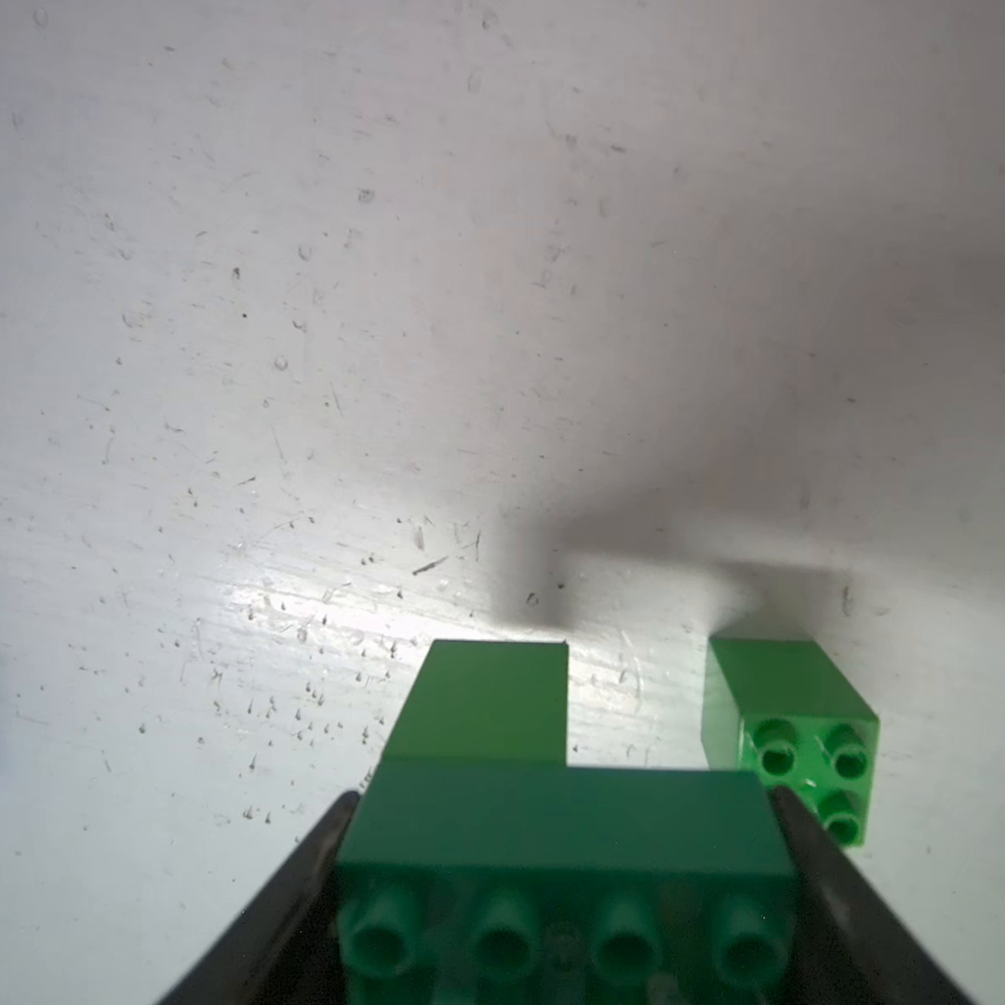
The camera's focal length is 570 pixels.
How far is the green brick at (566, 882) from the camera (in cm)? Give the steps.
Real span ≈ 5.7 cm
Opposite edges: (340, 882), (795, 882)
Span in pixels = 795 - 340 = 455 px
Depth = focal length × real span / span in pixels = 570 × 5.7 / 455 = 7.1 cm
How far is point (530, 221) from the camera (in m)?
0.145
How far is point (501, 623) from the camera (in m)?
0.168
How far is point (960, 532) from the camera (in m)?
0.157
